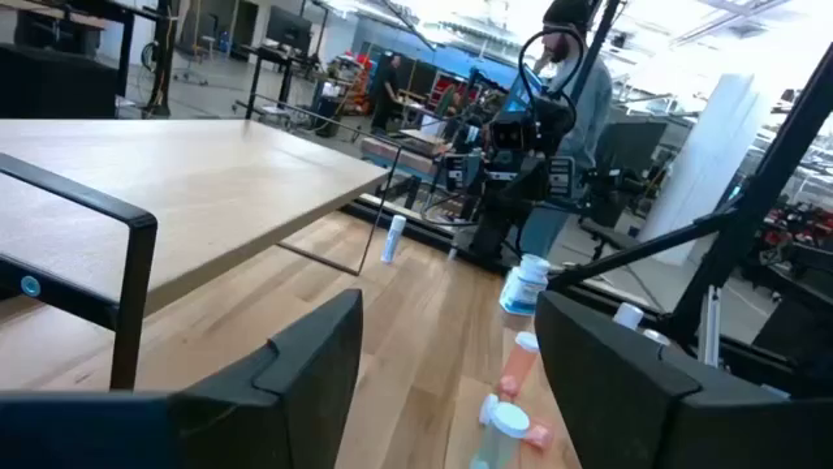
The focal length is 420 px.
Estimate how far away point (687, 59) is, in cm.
378.5
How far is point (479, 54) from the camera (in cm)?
385.1
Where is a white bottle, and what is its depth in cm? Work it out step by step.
Location: (527, 280)
Edges: (511, 313), (539, 257)
Size in the image = sqrt((539 - 511)^2 + (313 - 257)^2) = 63 px
Real size ≈ 9.0 cm
Depth = focal length * real size / size in the image = 420 * 9.0 / 63 = 60.0 cm
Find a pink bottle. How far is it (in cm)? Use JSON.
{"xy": [525, 351], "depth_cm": 40.9}
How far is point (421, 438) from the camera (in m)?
0.330
